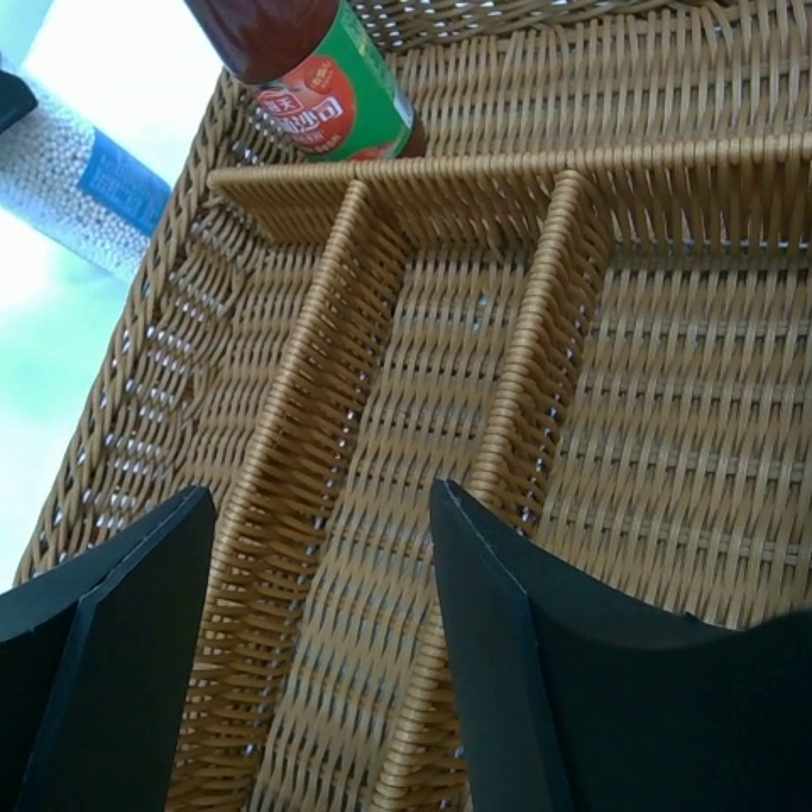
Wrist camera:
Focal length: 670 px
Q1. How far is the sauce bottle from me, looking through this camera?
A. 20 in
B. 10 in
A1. B.

